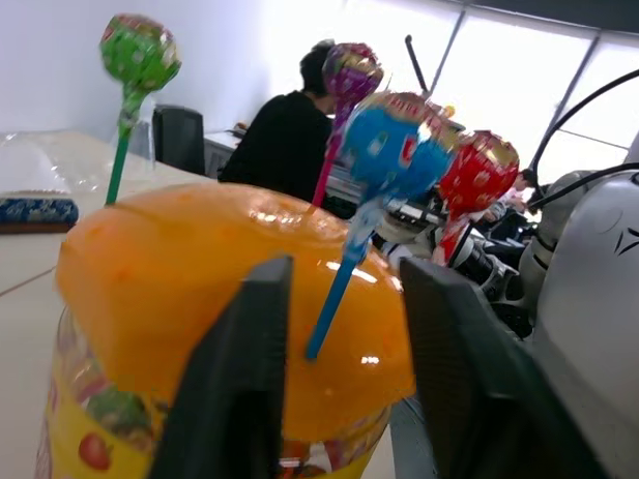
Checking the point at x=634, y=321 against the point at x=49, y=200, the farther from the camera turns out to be the point at x=49, y=200.
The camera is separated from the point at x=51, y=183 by twenty-three inches.
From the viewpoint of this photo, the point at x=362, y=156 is four inches away.
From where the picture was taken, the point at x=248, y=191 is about seven inches away.
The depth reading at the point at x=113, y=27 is six inches.
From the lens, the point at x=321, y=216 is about seven inches away.
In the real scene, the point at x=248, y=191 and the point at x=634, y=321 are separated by twelve inches, point to point.
